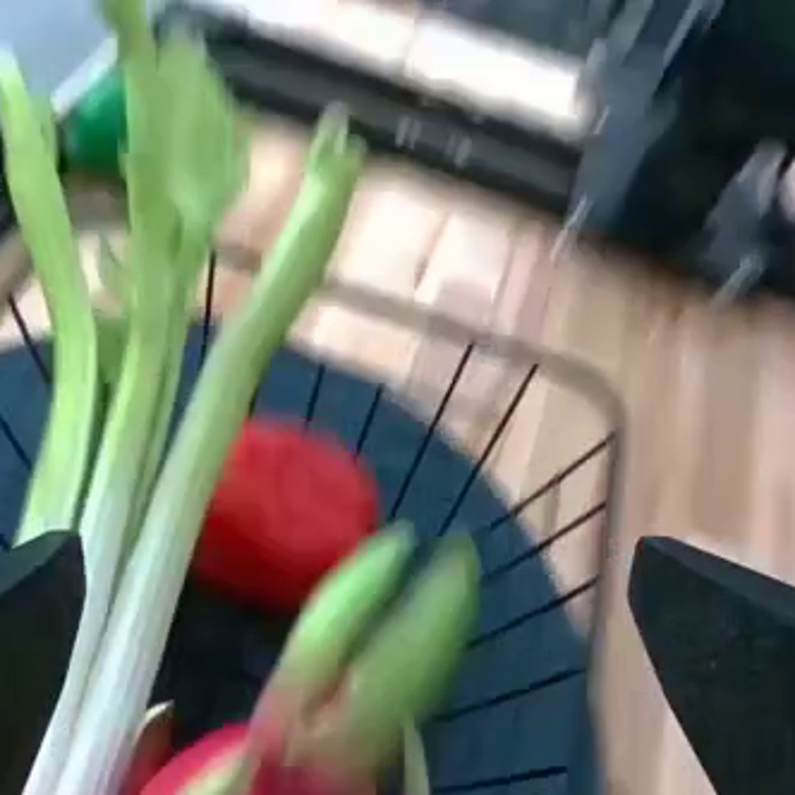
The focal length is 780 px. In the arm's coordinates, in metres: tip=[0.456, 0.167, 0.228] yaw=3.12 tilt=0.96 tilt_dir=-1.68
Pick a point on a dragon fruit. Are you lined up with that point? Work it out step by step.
Dragon fruit: at (278, 779)
Going straight down, the gripper lands at: (284, 780)
Error right in the picture: about -0.002 m
Error up in the picture: about 0.000 m
Picture right, in the arm's axes = (cos(yaw), sin(yaw)) = (cos(3.12), sin(3.12)) = (-1.000, 0.022)
Picture up, in the arm's axes = (-sin(yaw), cos(yaw)) = (-0.022, -1.000)
Move = error right * picture right + error up * picture up = -0.002 * (-1.000, 0.022) + 0.000 * (-0.022, -1.000) = (0.002, 0.000) m
New position = tip + move = (0.456, 0.167) + (0.002, 0.000) = (0.458, 0.167) m
Distance to move = sqrt(0.002^2 + 0.000^2) = 0.002 m
Lined up (within 0.02 m)? 0.002 < 0.02, so yes
